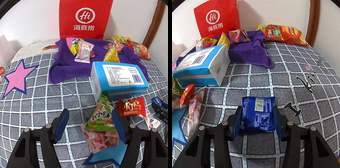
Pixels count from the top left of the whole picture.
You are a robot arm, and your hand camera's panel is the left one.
- Find the real distance, not the image one, between the purple towel at (68, 67) and the green packet at (102, 116). Give it in m. No need to be exact. Use a full sentence.
- As the crow flies, the purple towel at (68, 67) to the green packet at (102, 116) is 0.15 meters.
- What's the camera's distance to the point at (75, 77), in m? No need to be exact. Use a full sentence.
- Judging by eye, the point at (75, 77) is 0.23 meters from the camera.
- What depth does the camera see the green packet at (102, 116) at, in m? No need to be exact. Use a full sentence.
- The camera sees the green packet at (102, 116) at a depth of 0.13 meters.
- How much is the distance from the red packet at (130, 107) to the strawberry packet at (102, 138), in m? No need to be exact. Use a full sentence.
- The distance from the red packet at (130, 107) to the strawberry packet at (102, 138) is 0.10 meters.
- Estimate, in the real 3D scene, the distance from the blue tissue pack at (119, 78) to the point at (92, 135). Give it in m. No need to be exact. Use a full sentence.
- The 3D distance between the blue tissue pack at (119, 78) and the point at (92, 135) comes to 0.14 meters.
